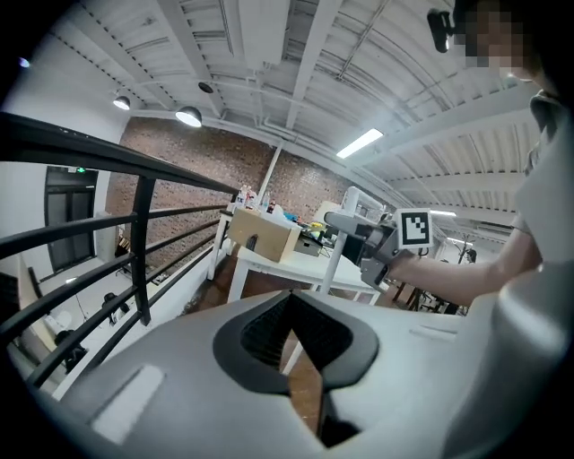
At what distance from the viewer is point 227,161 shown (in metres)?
3.146

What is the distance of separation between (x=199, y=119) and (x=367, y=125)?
3.098 metres

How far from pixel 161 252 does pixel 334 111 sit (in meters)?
5.598

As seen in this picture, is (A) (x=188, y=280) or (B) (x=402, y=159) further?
(B) (x=402, y=159)

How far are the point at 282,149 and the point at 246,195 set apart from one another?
8.546ft

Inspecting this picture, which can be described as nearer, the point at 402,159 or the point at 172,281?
the point at 172,281

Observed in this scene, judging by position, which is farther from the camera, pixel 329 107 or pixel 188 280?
pixel 329 107

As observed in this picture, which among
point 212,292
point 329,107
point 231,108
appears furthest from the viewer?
point 231,108

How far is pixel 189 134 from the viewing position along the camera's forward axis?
9.366ft

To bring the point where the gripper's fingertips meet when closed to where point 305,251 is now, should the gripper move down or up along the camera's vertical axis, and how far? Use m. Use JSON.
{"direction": "down", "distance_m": 0.090}

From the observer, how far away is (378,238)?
20.8 cm

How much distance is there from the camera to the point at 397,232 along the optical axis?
7.20 inches

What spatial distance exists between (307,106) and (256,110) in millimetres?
1510

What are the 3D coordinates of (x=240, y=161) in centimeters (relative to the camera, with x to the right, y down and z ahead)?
(-119.7, -163.9, 319.3)

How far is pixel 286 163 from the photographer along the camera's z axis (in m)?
3.356

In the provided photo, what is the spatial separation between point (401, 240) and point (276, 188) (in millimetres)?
3429

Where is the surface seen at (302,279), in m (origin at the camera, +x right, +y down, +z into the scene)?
(0.064, 0.230, 0.556)

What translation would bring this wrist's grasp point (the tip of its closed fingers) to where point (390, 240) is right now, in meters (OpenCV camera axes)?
(0.158, -0.029, 0.078)

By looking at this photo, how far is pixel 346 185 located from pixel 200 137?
4.297 metres

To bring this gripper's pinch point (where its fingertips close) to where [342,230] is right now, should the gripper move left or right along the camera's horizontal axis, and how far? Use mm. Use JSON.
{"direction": "right", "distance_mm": 92}

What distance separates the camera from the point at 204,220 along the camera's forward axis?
10.713ft

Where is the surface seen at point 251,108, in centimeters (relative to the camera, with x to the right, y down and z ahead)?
(-88.0, -288.0, 264.6)

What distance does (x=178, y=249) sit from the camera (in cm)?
321.1

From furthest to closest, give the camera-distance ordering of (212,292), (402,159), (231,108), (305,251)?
(231,108)
(402,159)
(212,292)
(305,251)

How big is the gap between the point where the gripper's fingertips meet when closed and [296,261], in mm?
487

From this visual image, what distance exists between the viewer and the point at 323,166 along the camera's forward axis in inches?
136.18

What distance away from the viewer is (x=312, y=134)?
3.130 metres
